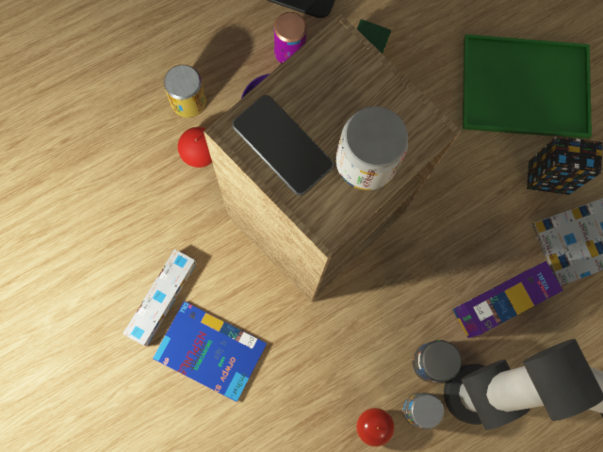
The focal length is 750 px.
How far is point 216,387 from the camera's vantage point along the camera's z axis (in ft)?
4.800

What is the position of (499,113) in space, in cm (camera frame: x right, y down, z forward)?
(42.9, -24.4, 161.3)

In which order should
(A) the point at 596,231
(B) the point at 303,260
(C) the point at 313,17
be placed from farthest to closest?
(C) the point at 313,17 > (A) the point at 596,231 > (B) the point at 303,260

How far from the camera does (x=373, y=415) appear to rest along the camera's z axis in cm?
141.4

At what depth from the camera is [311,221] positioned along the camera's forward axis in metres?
1.018

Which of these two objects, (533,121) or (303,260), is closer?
(303,260)

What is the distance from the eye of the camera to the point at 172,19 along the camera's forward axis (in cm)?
163.9

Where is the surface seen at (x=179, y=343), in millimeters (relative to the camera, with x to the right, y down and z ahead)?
(-237, 229, 1479)

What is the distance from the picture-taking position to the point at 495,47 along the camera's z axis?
1646 millimetres

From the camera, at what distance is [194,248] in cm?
153.4

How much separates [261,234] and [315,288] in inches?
5.46

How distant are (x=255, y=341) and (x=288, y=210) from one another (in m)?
0.531

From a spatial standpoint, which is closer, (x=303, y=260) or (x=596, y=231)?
(x=303, y=260)

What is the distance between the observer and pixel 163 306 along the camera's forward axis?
1.468 metres

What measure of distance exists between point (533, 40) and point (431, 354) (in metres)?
0.745

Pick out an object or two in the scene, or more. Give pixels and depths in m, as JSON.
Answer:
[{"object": "box", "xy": [507, 299], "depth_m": 1.432}, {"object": "book", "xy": [590, 238], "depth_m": 1.546}]

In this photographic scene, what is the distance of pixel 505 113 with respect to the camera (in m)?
1.614

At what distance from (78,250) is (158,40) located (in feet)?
1.577
